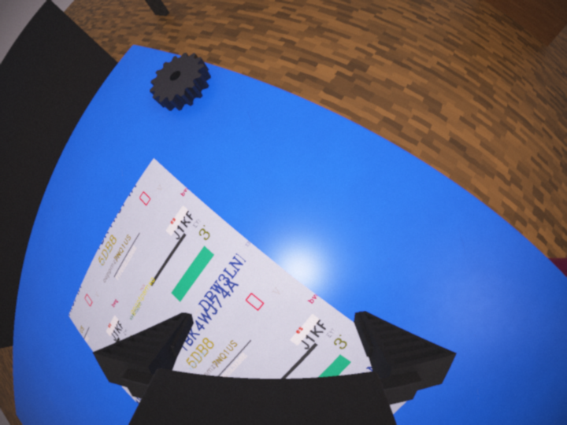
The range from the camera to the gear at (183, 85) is 19.3 cm.
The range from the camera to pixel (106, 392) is 18.3 cm.
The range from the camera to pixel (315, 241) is 17.7 cm.
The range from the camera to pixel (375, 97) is 98.0 cm.
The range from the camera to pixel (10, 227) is 32.0 cm.
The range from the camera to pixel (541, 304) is 13.6 cm.
